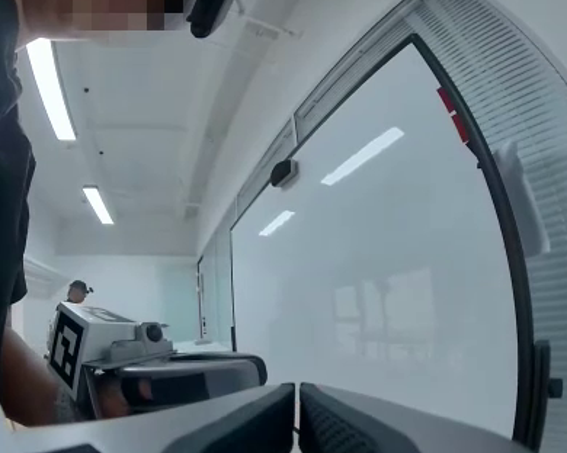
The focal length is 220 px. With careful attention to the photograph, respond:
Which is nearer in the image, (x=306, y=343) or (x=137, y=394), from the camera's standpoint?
(x=137, y=394)

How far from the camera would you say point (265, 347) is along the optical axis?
2.584 ft

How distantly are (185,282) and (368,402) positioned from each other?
4778 mm

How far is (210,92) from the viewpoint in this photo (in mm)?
2194

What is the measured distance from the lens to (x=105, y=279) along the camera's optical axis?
3627 mm

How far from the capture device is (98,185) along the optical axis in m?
3.177

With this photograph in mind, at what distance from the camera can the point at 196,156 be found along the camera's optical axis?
10.091 feet

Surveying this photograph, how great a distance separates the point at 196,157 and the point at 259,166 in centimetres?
168.5

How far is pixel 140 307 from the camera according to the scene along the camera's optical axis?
3698 mm

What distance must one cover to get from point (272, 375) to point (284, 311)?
29.0cm

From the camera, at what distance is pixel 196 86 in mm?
2235

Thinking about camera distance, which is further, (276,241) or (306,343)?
(276,241)

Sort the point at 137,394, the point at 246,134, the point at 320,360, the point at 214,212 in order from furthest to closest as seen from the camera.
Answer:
the point at 214,212, the point at 246,134, the point at 320,360, the point at 137,394

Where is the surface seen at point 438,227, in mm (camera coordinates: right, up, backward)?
(243, 8, -305)

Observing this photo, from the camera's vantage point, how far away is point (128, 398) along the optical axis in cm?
10.5

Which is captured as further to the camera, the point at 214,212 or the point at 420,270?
the point at 214,212

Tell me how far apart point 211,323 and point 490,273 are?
357.6 centimetres

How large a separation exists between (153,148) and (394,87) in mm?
3354

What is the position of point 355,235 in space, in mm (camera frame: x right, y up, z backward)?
(155, -17, -463)

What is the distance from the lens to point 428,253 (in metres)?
0.314

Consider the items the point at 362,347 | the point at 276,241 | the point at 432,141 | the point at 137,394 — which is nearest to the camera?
the point at 137,394

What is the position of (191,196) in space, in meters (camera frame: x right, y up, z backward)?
(-1.748, 0.605, -4.113)

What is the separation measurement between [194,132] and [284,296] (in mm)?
2672
